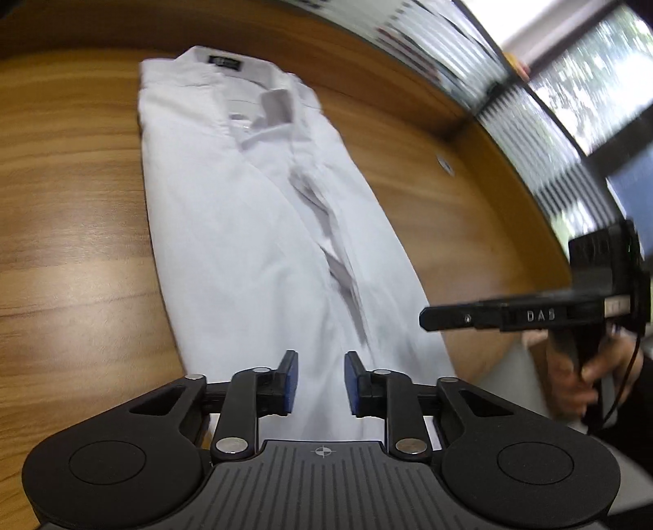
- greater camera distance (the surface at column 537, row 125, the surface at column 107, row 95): surface at column 537, row 125
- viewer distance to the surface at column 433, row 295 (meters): 0.390
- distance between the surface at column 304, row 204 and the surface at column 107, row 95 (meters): 0.280
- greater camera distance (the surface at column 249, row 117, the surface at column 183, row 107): surface at column 249, row 117
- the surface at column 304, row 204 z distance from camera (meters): 0.299
